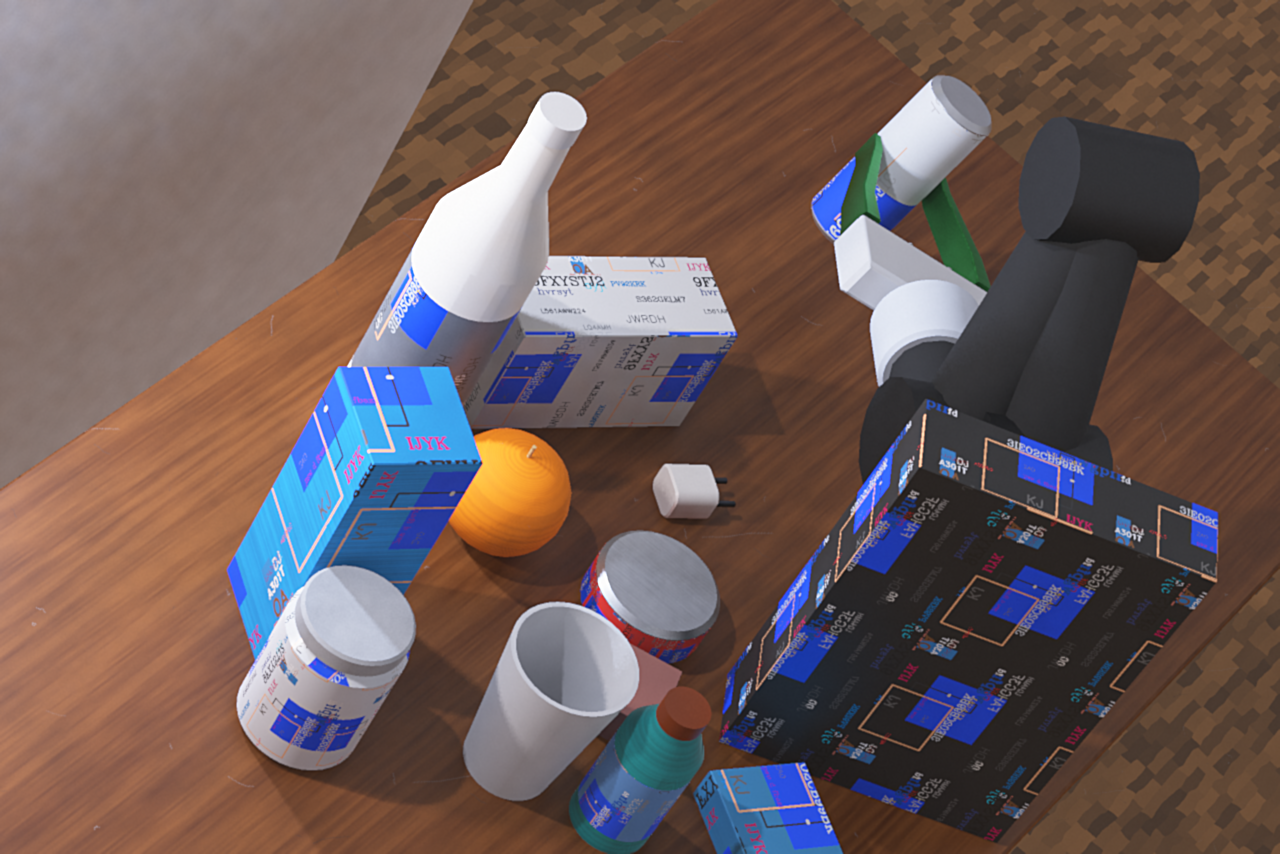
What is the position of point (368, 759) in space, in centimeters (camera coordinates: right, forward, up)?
(-16.2, 242.9, -19.8)

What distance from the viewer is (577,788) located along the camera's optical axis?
246.7 cm

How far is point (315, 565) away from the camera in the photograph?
2368 millimetres

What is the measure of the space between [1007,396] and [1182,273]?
1.781 m

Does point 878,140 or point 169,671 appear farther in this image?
point 878,140

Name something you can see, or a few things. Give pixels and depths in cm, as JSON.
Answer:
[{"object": "jar", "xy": [327, 668], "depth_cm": 233.4}, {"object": "can", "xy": [653, 593], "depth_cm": 255.7}]

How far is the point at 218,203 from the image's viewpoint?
312.5cm

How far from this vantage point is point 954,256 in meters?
2.733

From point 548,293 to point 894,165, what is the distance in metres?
0.286

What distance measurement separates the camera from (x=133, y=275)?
3.085 metres

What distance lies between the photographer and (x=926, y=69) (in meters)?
4.286

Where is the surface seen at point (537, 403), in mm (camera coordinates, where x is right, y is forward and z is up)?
(-66, 2632, 15)

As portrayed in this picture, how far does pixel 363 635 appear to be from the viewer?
2338 millimetres

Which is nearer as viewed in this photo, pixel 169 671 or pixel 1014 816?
pixel 169 671

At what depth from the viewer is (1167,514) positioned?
2.411 metres

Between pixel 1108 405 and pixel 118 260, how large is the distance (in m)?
0.741

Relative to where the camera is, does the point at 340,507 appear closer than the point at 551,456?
Yes

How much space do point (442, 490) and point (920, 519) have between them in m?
0.281
